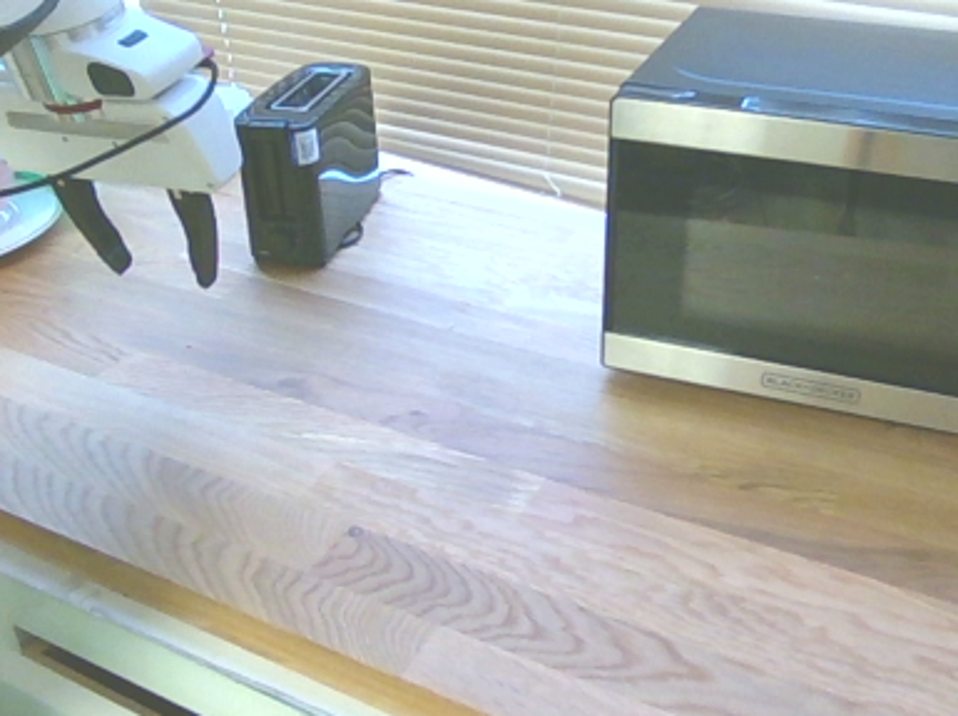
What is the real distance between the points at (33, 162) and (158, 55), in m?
0.167
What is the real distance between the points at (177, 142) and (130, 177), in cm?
6.5
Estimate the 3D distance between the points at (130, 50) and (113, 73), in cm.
2.1
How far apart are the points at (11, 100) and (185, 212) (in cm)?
14.1
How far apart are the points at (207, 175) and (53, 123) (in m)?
0.130
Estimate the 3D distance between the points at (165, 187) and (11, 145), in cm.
12.8
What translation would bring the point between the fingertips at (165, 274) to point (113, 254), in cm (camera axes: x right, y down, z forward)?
-4.1, -1.6, -0.2
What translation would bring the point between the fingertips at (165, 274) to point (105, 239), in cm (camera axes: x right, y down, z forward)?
-4.2, -2.7, -1.2
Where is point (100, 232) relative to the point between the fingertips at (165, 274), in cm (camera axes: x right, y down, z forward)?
-4.4, -3.2, -1.7
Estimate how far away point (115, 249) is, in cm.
78.6
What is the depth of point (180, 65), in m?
0.649
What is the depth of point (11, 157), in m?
0.737
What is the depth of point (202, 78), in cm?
67.4
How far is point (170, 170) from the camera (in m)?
0.685
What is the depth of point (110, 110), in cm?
65.5
